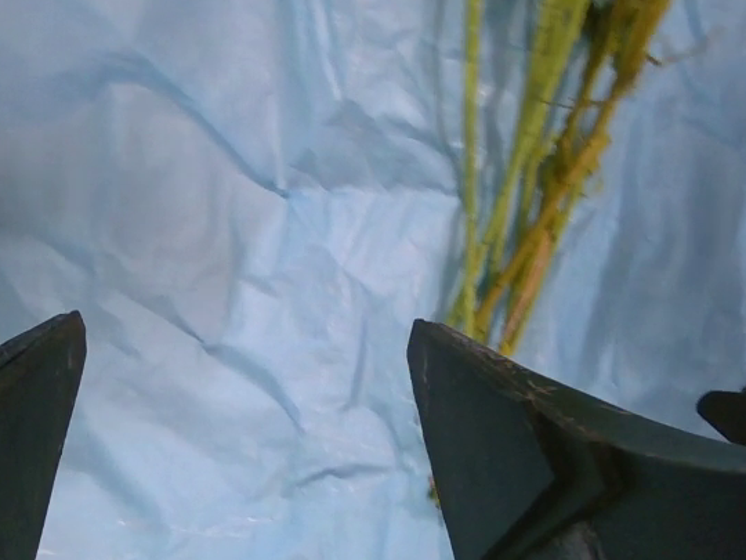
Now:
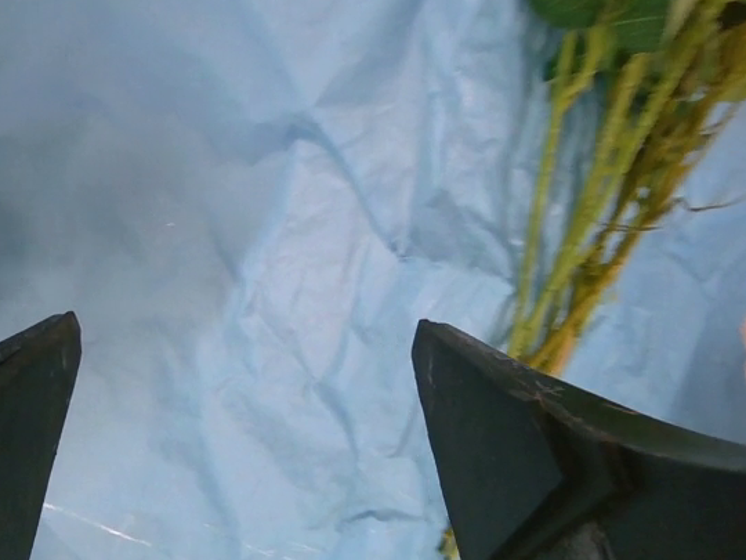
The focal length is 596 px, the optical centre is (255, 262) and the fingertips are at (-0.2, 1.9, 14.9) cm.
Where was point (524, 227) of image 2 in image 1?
[462, 126]
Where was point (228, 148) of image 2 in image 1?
[11, 113]
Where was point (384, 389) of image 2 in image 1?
[314, 338]
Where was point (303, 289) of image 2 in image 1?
[163, 251]
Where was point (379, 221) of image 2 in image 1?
[245, 157]
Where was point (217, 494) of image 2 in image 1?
[120, 484]
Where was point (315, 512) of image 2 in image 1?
[250, 483]
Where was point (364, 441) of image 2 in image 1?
[302, 398]
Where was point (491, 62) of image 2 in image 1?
out of view
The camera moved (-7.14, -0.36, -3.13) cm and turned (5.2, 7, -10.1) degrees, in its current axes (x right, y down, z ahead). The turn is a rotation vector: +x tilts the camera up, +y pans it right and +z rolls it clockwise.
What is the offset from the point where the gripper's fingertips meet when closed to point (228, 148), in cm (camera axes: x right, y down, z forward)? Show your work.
In image 1: (11, 113)
Lens distortion: small
With the camera's turn undone = (11, 113) rotated by (-5.2, -7, 10.1) degrees = (-45, 114)
Disparity in x = -45 − 228 = -273 px
Pixels from centre = -45 − 255 = -300 px
Depth = (focal length × move right − pixels from centre × move ahead) / disparity = (596 × (-7.14) − (-300) × (-3.13)) / (-273) = (-4255.44 − 939) / (-273) = -5194.44 / (-273) = 19.0 cm
Right of the camera = (x − centre x) × depth / focal length = (228 − 255) × 19.0 / 596 = -0.9 cm
Down from the camera = (y − centre y) × depth / focal length = (148 − 262) × 19.0 / 596 = -3.6 cm
From the fingertips = (right, down, depth) − fingertips = (-0.9, -3.6, 19.0) − (-0.2, 1.9, 14.9) = (-0.7, -5.5, 4.1) cm
Would the fingertips close on that exact spot? no
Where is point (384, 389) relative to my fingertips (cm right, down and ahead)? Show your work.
In image 1: (314, 338)
Lens distortion: small
With the camera's turn undone = (314, 338) rotated by (-5.2, -7, 10.1) degrees = (222, 396)
Disparity in x = 222 − 384 = -162 px
Pixels from centre = 222 − 255 = -33 px
Depth = (focal length × move right − pixels from centre × move ahead) / disparity = (596 × (-7.14) − (-33) × (-3.13)) / (-162) = (-4255.44 − 103.29) / (-162) = -4358.73 / (-162) = 26.9 cm
Right of the camera = (x − centre x) × depth / focal length = (384 − 255) × 26.9 / 596 = 5.8 cm
Down from the camera = (y − centre y) × depth / focal length = (389 − 262) × 26.9 / 596 = 5.7 cm
From the fingertips = (right, down, depth) − fingertips = (5.8, 5.7, 26.9) − (-0.2, 1.9, 14.9) = (6.0, 3.8, 12.0) cm
Would the fingertips close on that exact spot? no
